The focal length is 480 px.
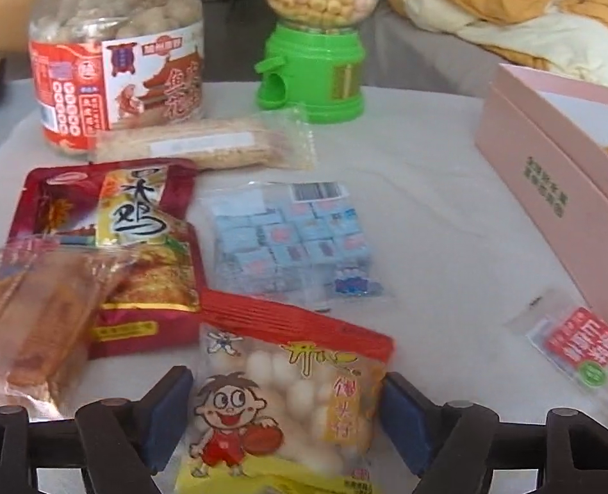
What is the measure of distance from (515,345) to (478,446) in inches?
4.97

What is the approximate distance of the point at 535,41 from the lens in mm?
791

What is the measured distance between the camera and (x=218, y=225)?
21.2 cm

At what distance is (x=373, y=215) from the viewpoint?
25.1 cm

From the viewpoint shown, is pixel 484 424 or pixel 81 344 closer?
pixel 484 424

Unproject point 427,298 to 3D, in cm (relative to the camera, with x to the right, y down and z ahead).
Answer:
(5.4, 2.3, 20.5)

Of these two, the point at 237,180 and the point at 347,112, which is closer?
the point at 237,180

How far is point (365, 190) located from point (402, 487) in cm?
17.6

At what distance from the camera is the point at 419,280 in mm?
214

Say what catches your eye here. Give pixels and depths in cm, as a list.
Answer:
- green gumball dispenser (316, 29): 31.6 cm
- blue candy bag (291, 241): 20.8 cm
- labelled peanut jar (118, 49): 23.8 cm
- red chicken packet (111, 222): 20.2 cm
- orange pastry wrap (22, 330): 14.6 cm

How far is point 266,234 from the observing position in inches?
8.28

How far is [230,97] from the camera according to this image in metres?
0.37

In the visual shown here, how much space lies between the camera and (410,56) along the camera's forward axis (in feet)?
3.25

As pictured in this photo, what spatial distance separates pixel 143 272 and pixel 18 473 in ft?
0.43

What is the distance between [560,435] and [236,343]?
0.10 metres

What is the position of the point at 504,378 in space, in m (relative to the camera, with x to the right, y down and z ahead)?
(0.080, 0.051, 0.172)

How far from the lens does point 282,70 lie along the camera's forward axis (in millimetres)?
328
